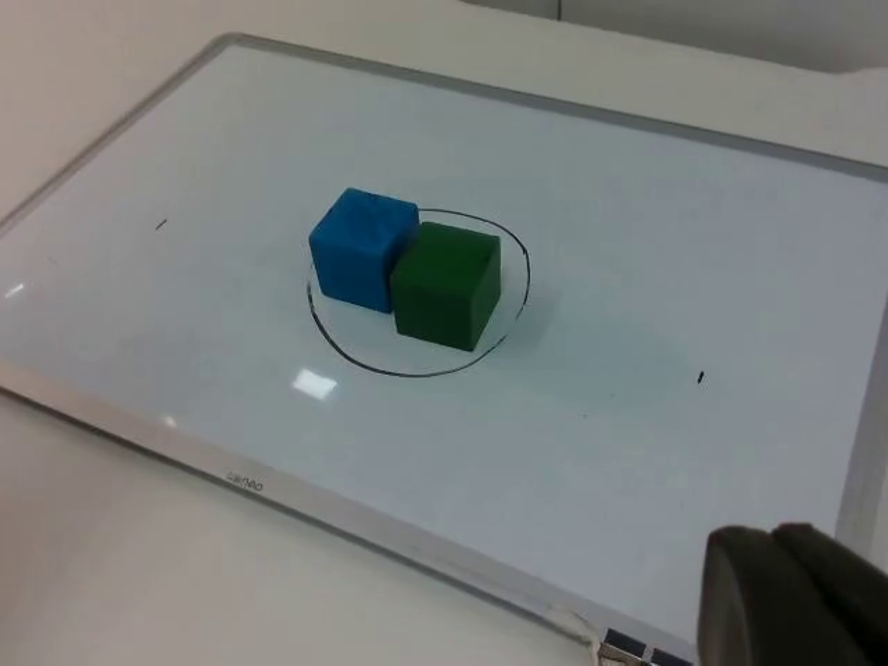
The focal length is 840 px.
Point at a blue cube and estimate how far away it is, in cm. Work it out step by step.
Position in the image: (358, 242)
Opposite edges: (341, 301), (375, 195)
Size in pixels = sqrt((375 - 341)^2 + (301 - 195)^2) = 111 px
Real size: about 6.8 cm
Depth = focal length * real size / size in pixels = 840 * 6.8 / 111 = 51.5 cm
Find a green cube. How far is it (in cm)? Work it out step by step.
Position in the image: (446, 278)
Opposite edges: (431, 340), (459, 230)
Size in pixels = sqrt((459 - 431)^2 + (340 - 230)^2) = 114 px
Real size: about 6.6 cm
Depth = focal length * real size / size in pixels = 840 * 6.6 / 114 = 48.6 cm
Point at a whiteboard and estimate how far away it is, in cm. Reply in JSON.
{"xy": [670, 394], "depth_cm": 47.0}
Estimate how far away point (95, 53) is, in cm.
76.6
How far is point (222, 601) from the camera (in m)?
0.41
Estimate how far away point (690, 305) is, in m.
0.51
